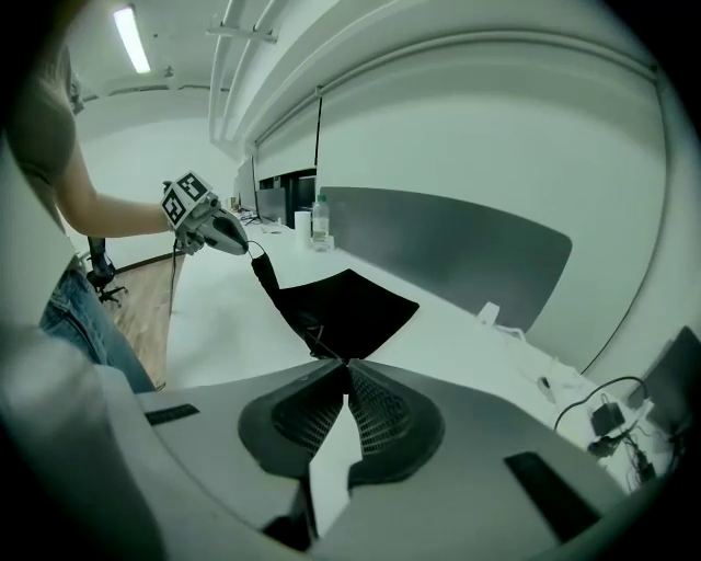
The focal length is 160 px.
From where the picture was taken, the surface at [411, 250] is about 44.1cm away.
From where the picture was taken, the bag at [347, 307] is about 36.0cm away.
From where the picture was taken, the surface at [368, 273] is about 52.3cm away.
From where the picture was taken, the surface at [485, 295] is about 32.1cm away.
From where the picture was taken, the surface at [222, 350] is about 22.8cm away.
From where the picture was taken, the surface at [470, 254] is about 32.7cm away.
